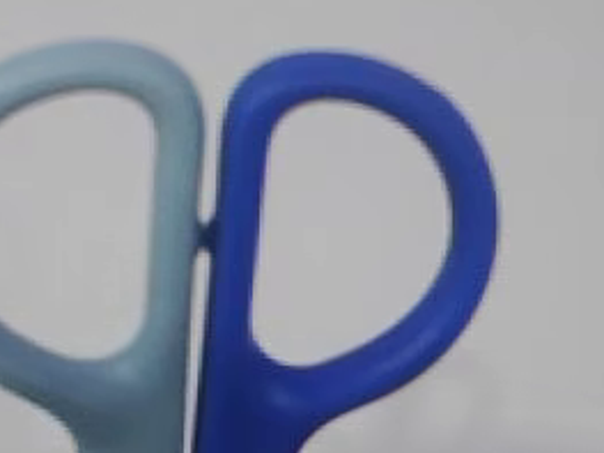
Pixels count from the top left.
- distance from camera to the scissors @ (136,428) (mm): 104
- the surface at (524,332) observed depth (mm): 371
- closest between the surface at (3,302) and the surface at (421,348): surface at (421,348)
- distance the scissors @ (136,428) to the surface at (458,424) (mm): 253
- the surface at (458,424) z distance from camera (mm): 346
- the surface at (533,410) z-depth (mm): 348
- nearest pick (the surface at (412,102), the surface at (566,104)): surface at (412,102)
